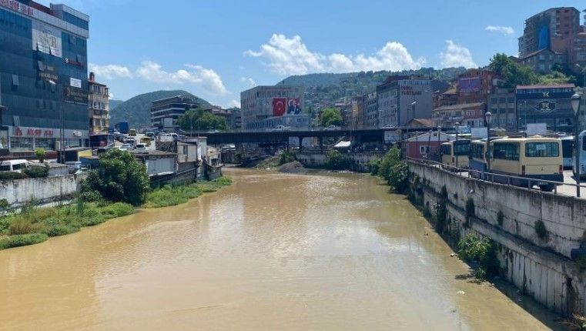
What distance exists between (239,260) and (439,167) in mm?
19456

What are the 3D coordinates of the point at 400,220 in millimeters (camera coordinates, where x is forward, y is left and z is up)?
(37469, -8044, -4138)

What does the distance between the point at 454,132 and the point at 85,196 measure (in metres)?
56.6

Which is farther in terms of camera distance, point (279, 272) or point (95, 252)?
point (95, 252)

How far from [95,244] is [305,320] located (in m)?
18.2

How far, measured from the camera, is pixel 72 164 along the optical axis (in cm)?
4728

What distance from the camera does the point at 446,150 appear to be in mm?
45875

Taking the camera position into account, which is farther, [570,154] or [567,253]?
[570,154]

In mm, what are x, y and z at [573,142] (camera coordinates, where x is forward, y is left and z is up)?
(32219, -18113, 1468)

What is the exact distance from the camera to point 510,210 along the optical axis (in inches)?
802

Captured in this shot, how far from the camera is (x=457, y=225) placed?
28.0 m

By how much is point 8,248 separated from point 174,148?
34544 mm

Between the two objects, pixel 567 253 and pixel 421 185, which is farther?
pixel 421 185

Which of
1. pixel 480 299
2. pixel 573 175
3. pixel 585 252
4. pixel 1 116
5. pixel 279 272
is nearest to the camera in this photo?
pixel 585 252

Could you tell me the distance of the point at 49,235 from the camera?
106ft

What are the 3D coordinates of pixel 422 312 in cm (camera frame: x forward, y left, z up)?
(1786, -463, -528)

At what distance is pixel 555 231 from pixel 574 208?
4.17 ft

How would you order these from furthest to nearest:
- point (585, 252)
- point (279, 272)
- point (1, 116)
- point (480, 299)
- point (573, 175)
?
point (1, 116) > point (573, 175) > point (279, 272) > point (480, 299) > point (585, 252)

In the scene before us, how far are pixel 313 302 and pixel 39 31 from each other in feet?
207

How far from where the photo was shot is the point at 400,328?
16.7 m

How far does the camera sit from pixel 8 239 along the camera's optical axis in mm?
29938

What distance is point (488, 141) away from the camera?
2673 cm

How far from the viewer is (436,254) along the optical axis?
2616 cm
